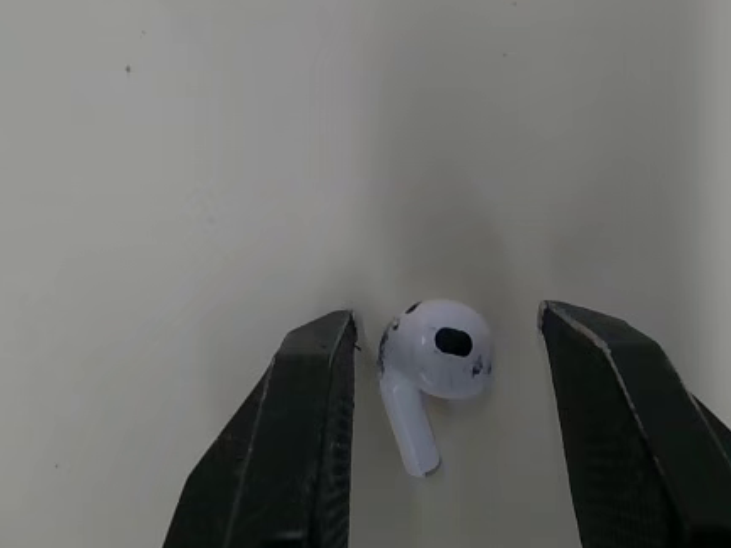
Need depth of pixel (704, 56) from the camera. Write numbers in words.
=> ten centimetres
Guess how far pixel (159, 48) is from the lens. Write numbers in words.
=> ten centimetres
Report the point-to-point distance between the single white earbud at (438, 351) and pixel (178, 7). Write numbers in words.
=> six centimetres
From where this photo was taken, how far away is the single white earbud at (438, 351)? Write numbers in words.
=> ten centimetres
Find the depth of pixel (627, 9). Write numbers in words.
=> ten centimetres
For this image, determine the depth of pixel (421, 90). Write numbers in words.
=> ten centimetres
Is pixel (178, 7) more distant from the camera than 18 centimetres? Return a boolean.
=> false
